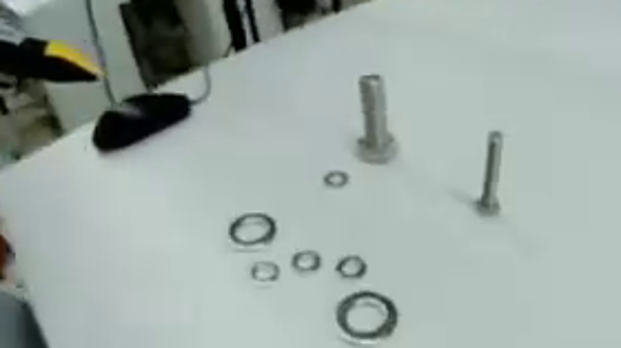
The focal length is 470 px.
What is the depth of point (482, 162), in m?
0.332
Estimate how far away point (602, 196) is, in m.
0.268
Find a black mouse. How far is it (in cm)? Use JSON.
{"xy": [147, 114], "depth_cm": 47.8}
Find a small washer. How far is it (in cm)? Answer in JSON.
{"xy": [364, 302], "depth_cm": 25.7}
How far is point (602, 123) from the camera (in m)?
0.333
